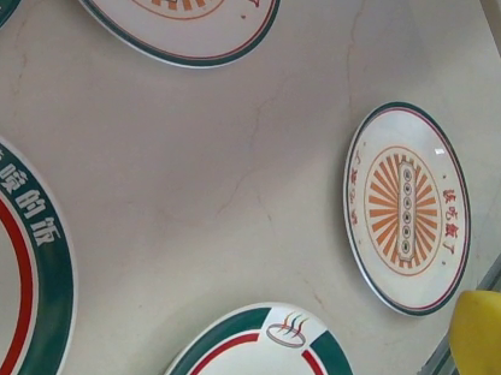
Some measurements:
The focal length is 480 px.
- Teleop check — nudging the hand 300 millimetres forward, would it still be short of the green-rimmed plate @ (267,367)?
= no
- do i go right to grab the green-rimmed plate @ (267,367)?
= yes
- What's the lateral misalignment of the green-and-red-rimmed plate @ (406,201) relative to the jaws (millimeters)? Roughly is fine. Number only. Use signs: + is right.
= 174
- up or down, end-effector frame, gripper line to the green-rimmed plate @ (267,367), how far
In millimeters, please. Roughly is fine. Number only. Positive means down.
= 191
- Is the green-and-red-rimmed plate @ (406,201) beyond where the jaws end up after a 100 millimetres advance along their pointing direction?
= yes
